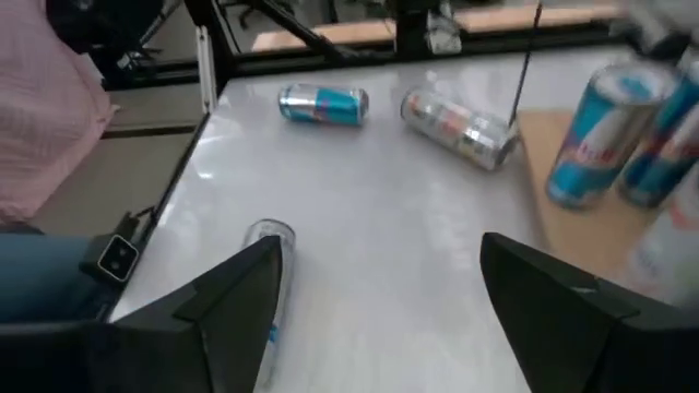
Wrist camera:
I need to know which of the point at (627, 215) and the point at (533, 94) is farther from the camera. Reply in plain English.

I think the point at (533, 94).

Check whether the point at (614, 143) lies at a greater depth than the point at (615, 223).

No.

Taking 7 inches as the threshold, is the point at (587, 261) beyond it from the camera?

Yes.

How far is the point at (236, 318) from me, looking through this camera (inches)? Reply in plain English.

3 inches or so.

